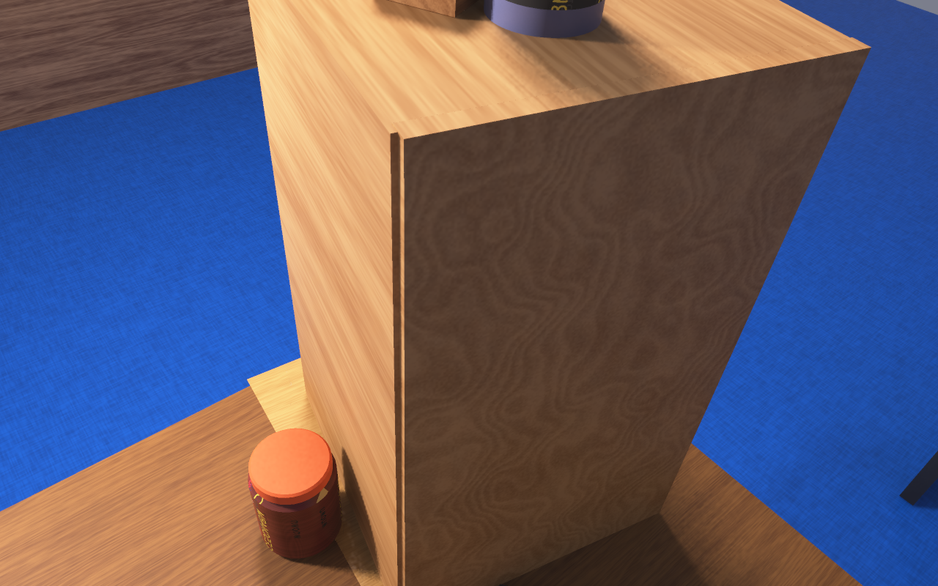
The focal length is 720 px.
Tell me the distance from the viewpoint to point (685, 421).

0.622 meters

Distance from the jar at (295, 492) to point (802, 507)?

1.530 meters

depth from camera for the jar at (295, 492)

0.612 meters

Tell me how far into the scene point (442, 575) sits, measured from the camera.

0.605 meters

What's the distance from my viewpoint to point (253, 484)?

0.618 meters

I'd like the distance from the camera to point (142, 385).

1.905 meters

